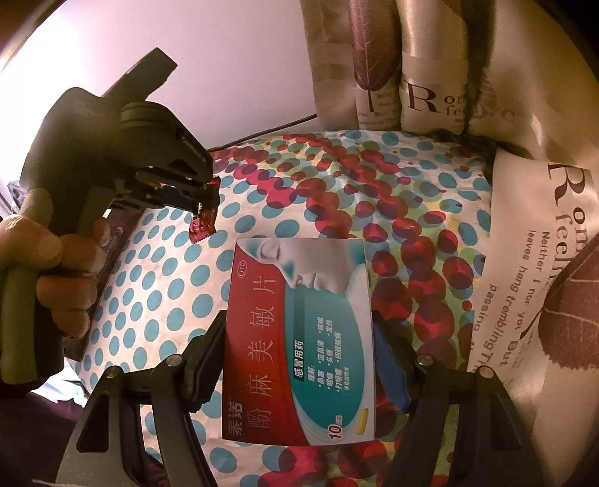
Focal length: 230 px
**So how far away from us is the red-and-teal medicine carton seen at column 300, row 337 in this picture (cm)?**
10 cm

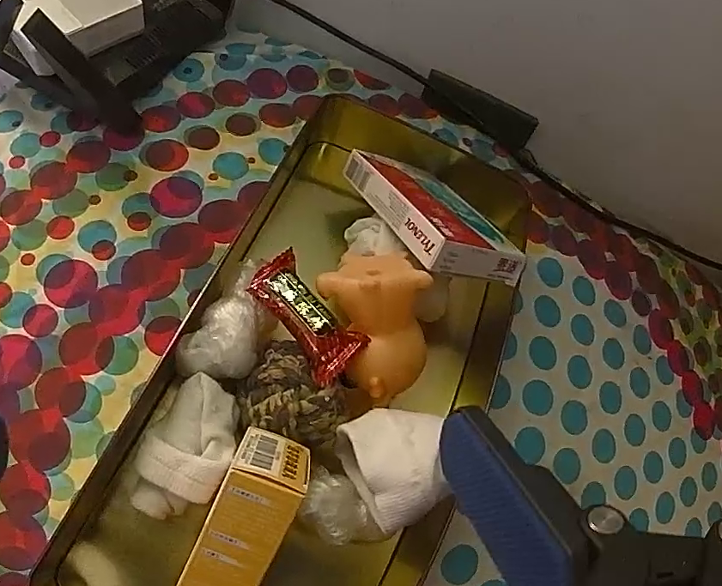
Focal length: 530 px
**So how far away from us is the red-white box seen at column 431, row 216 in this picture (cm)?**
27 cm

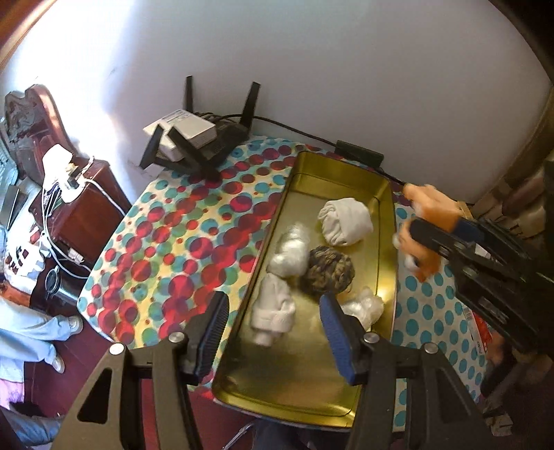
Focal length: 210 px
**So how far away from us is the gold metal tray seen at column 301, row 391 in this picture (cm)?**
19 cm

